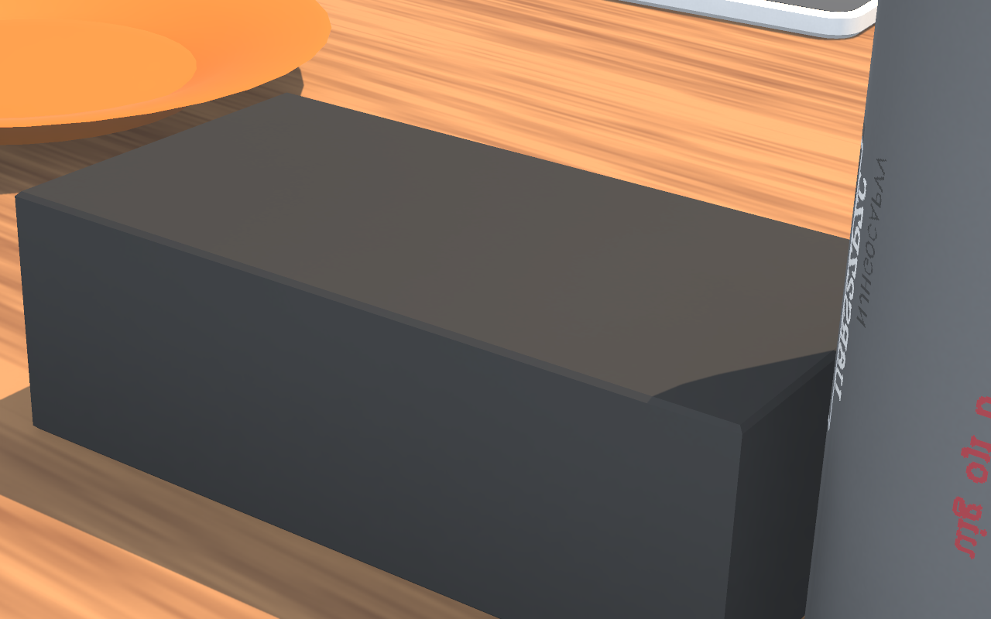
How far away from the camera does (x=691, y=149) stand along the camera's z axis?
1.537 feet

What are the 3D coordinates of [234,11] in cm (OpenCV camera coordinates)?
(-7.3, -8.3, 52.7)

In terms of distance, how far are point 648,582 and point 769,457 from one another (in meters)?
0.025

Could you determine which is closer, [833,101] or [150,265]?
[150,265]

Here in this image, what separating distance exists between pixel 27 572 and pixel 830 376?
124 mm

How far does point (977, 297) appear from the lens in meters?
0.211

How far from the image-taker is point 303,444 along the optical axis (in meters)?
0.289

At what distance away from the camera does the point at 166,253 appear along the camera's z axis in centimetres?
29.3

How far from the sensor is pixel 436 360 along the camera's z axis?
0.268m

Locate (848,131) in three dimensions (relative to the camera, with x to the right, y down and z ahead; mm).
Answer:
(90, -46, 485)

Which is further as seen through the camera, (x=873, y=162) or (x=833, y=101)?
(x=833, y=101)

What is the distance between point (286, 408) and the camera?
0.289 metres

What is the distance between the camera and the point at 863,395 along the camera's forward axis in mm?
232

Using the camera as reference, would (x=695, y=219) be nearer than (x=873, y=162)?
No

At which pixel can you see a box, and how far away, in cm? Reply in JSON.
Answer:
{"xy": [447, 359], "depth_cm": 26.7}

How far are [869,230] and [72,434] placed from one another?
0.153 metres

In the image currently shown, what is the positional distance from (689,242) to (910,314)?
0.081 meters

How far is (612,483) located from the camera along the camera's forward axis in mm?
257
